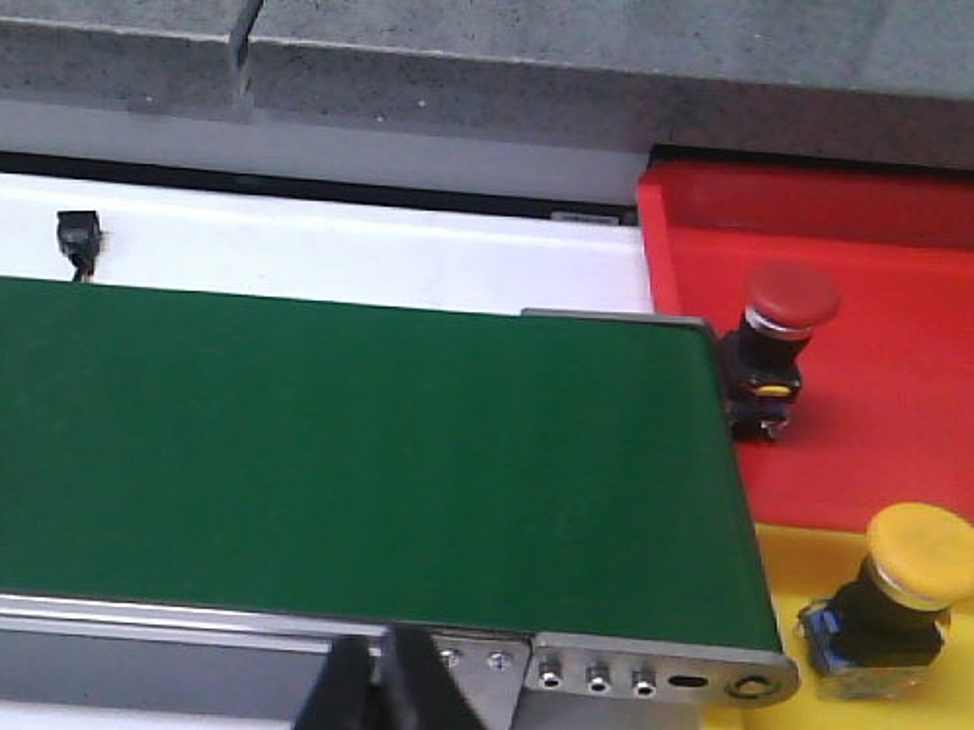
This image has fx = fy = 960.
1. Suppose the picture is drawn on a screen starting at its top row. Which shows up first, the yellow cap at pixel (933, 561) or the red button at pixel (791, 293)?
The red button
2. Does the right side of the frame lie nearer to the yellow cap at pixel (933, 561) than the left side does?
Yes
